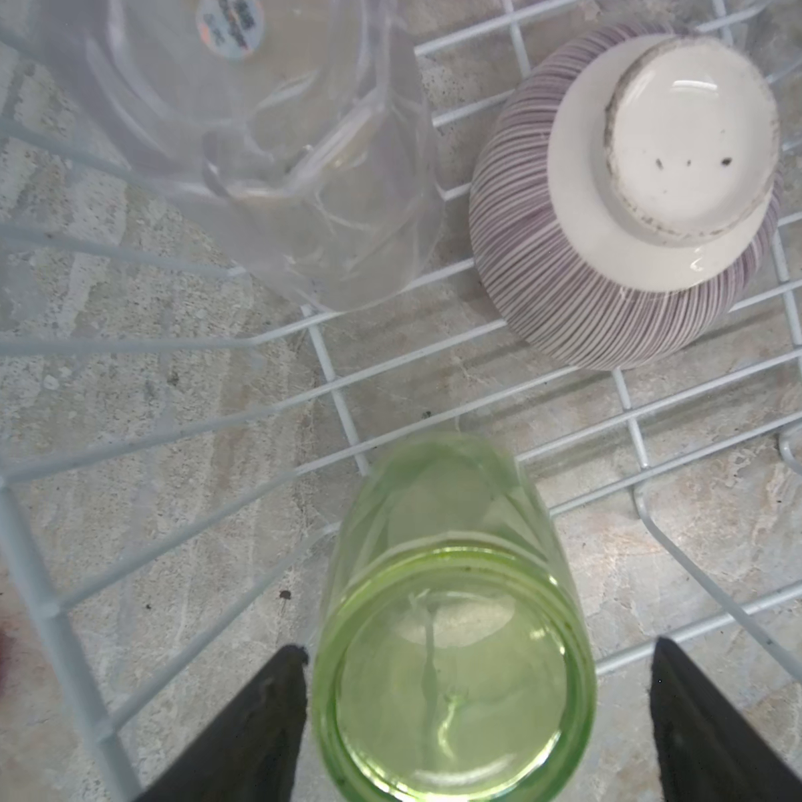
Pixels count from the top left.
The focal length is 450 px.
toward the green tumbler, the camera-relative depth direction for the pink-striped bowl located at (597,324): closer
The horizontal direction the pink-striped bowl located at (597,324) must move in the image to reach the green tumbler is left.
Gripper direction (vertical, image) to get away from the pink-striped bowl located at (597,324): down.
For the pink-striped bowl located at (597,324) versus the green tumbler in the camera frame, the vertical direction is up.
